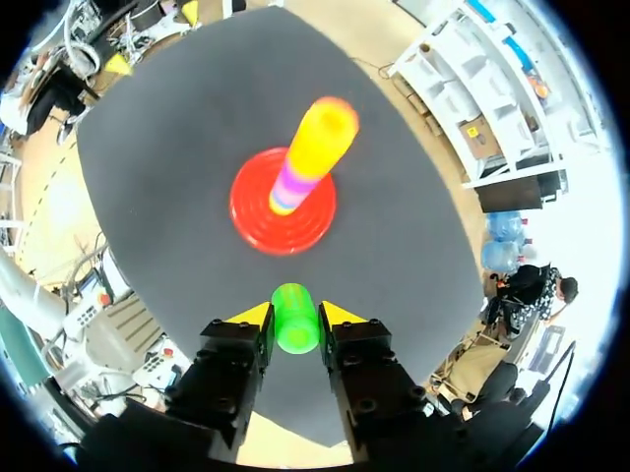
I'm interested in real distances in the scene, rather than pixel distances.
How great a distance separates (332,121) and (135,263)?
399 mm

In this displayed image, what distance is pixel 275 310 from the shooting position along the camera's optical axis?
110 mm

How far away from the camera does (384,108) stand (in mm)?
383

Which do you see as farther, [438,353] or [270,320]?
[438,353]

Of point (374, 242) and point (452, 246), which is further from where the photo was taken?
point (452, 246)

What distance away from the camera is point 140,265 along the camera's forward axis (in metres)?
0.294

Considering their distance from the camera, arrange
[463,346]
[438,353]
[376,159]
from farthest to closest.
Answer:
[463,346] → [438,353] → [376,159]

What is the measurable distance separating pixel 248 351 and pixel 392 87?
5.770 ft

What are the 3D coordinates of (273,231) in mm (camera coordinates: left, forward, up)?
(46, 319, -2)

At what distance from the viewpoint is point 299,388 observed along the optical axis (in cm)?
34.4

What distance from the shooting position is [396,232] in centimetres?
38.3

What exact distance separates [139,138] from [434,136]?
5.696 ft

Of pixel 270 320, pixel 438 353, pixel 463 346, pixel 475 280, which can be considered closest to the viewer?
pixel 270 320

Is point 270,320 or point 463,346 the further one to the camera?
point 463,346

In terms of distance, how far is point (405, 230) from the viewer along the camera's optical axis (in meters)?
0.387

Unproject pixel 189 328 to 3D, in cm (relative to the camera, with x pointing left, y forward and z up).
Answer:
(20.9, 31.0, -18.2)

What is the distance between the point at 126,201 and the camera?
28.8 centimetres

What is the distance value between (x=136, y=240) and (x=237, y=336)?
0.359 metres

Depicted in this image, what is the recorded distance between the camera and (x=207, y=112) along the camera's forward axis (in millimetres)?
318

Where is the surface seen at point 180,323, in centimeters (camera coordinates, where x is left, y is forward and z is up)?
(22.6, 30.7, -17.2)

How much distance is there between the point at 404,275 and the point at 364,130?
1.010ft

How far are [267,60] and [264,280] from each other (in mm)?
454

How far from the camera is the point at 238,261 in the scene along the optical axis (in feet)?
1.083
